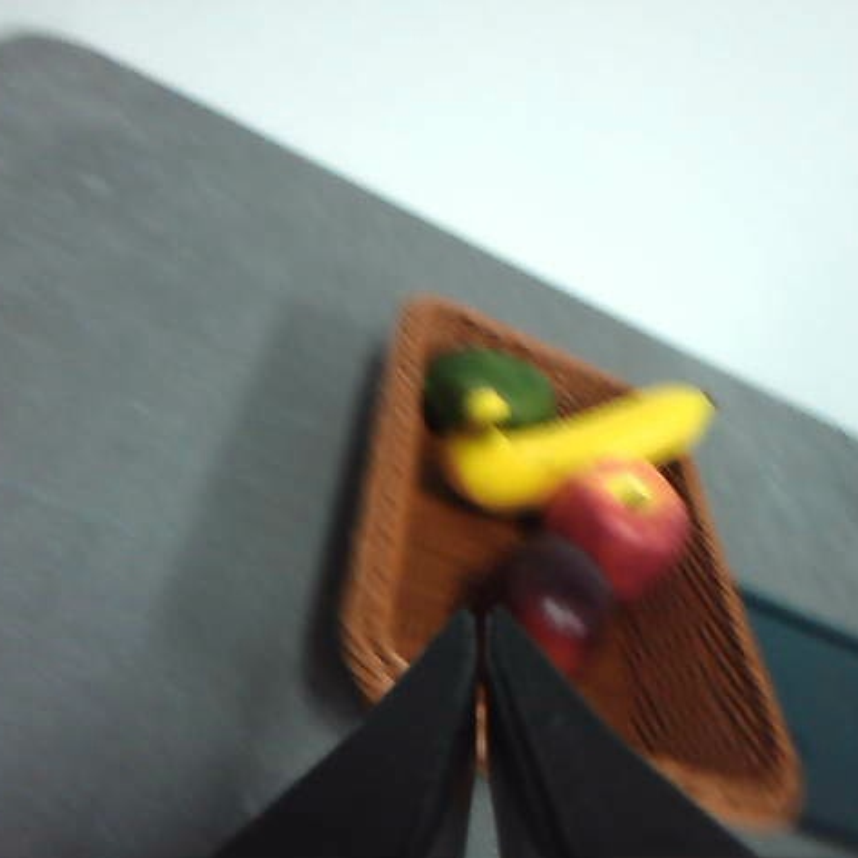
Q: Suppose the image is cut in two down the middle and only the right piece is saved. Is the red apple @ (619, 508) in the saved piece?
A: Yes.
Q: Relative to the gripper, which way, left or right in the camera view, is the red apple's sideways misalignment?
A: Right.
